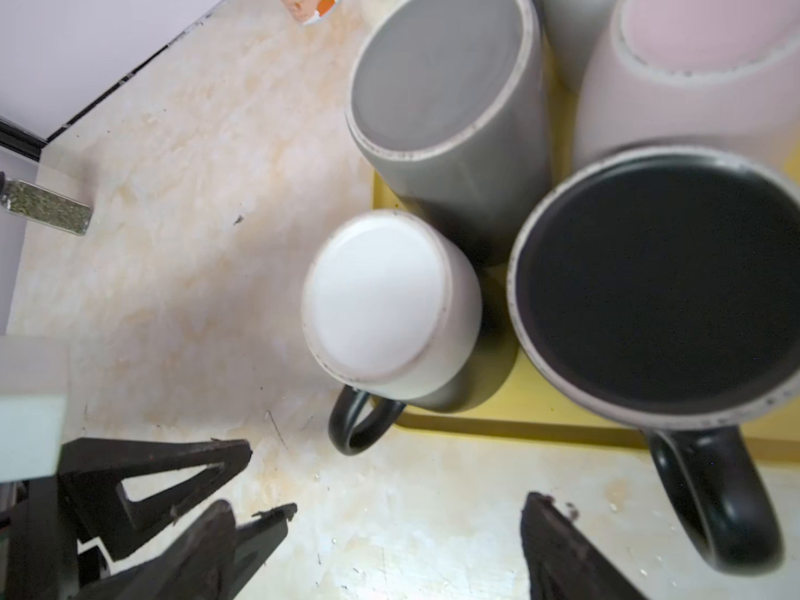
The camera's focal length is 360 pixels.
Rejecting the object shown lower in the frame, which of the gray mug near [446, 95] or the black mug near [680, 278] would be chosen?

the gray mug

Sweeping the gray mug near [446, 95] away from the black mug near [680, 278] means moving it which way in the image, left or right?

left

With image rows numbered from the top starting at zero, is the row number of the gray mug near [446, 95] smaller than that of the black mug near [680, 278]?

yes

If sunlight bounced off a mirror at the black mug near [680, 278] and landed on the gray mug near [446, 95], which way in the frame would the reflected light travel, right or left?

left

